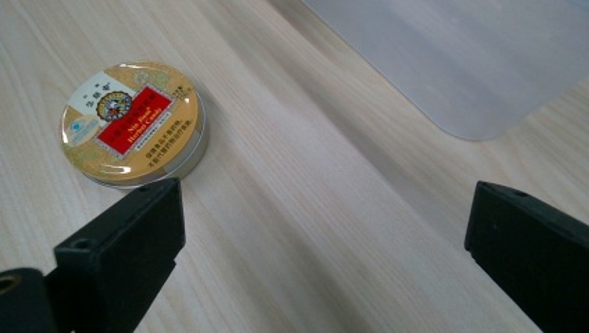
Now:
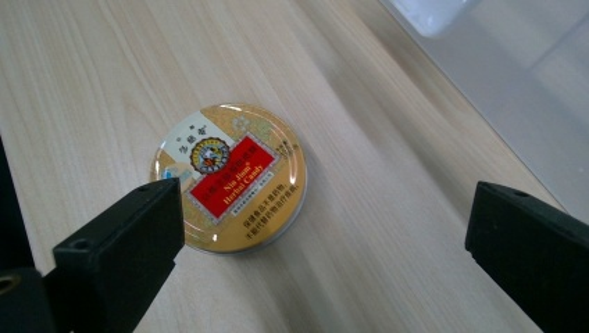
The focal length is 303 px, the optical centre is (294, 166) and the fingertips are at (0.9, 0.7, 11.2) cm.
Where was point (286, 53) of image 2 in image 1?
[189, 23]
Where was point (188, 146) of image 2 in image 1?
[94, 101]
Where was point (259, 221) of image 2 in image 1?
[159, 151]
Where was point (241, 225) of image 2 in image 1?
[143, 157]
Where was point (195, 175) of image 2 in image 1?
[101, 123]
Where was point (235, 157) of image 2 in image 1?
[137, 104]
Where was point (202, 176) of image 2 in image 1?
[107, 123]
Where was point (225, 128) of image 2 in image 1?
[127, 82]
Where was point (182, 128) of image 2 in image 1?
[88, 87]
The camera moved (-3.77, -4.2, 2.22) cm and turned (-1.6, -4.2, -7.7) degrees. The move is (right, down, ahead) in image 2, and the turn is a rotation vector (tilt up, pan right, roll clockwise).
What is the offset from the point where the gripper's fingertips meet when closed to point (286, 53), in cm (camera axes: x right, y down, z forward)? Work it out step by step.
In image 1: (189, 23)
Lens distortion: small
Without the rotation = (189, 23) rotated by (1.6, 4.2, 7.7) degrees = (232, 4)
Parallax in x = 232 - 286 = -54 px
Pixels from centre = 232 - 294 = -62 px
Depth = (focal length * move right - pixels from centre * move ahead) / parallax = (303 * (-3.77) - (-62) * 2.22) / (-54) = (-1142.31 - (-137.64)) / (-54) = -1004.67 / (-54) = 18.6 cm
Right of the camera = (x - centre x) * depth / focal length = (286 - 294) * 18.6 / 303 = -0.5 cm
Down from the camera = (y - centre y) * depth / focal length = (53 - 166) * 18.6 / 303 = -6.9 cm
Offset = (right, down, depth) - fingertips = (-0.5, -6.9, 18.6) - (0.9, 0.7, 11.2) = (-1.4, -7.6, 7.4) cm
Between the fingers? no
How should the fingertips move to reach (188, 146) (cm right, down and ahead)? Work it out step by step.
In image 1: (94, 101)
Lens distortion: small
Without the rotation = (94, 101) rotated by (1.6, 4.2, 7.7) degrees = (134, 71)
Parallax in y = 71 - 146 = -75 px
Pixels from centre = 71 - 166 = -95 px
Depth = (focal length * move down - pixels from centre * move ahead) / parallax = (303 * (-4.2) - (-95) * 2.22) / (-75) = (-1272.6 - (-210.9)) / (-75) = -1061.7 / (-75) = 14.2 cm
Right of the camera = (x - centre x) * depth / focal length = (188 - 294) * 14.2 / 303 = -5.0 cm
Down from the camera = (y - centre y) * depth / focal length = (146 - 166) * 14.2 / 303 = -0.9 cm
Offset = (right, down, depth) - fingertips = (-5.0, -0.9, 14.2) - (0.9, 0.7, 11.2) = (-5.9, -1.6, 3.0) cm
Between the fingers? no
